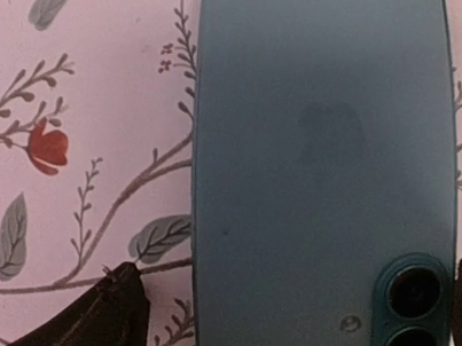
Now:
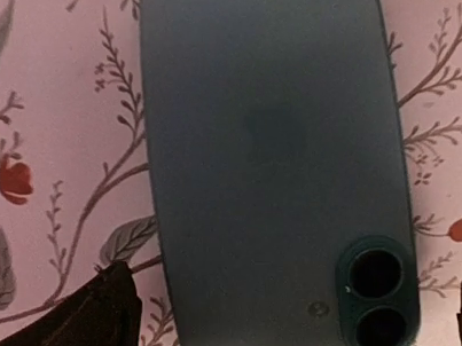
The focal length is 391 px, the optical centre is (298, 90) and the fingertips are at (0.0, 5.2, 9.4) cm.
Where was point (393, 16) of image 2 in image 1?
out of view
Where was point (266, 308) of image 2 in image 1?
[299, 319]
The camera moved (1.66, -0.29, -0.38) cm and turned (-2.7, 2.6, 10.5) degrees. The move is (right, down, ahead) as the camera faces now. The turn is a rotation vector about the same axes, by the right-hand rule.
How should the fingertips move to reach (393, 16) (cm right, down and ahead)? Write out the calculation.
Same point in image 1: out of view, so can't triangulate
Depth by eye ≈ 11.9 cm
Right of the camera = (x - centre x) · depth / focal length = (393 - 298) · 11.9 / 391 = 2.9 cm
Down from the camera = (y - centre y) · depth / focal length = (16 - 90) · 11.9 / 391 = -2.3 cm
Offset = (right, down, depth) - fingertips = (2.9, -2.3, 11.9) - (0.0, 5.2, 9.4) = (2.9, -7.5, 2.5) cm
Is that point where the fingertips would close? no
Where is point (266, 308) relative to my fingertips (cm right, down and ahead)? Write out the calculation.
Same point in image 1: (299, 319)
Lens distortion: too large to triangulate
Depth by eye ≈ 10.0 cm
Right of the camera ≈ -0.9 cm
Down from the camera ≈ 6.2 cm
Offset = (right, down, depth) - fingertips = (-0.9, 6.2, 10.0) - (0.0, 5.2, 9.4) = (-0.9, 1.0, 0.6) cm
Is that point where the fingertips would close? maybe
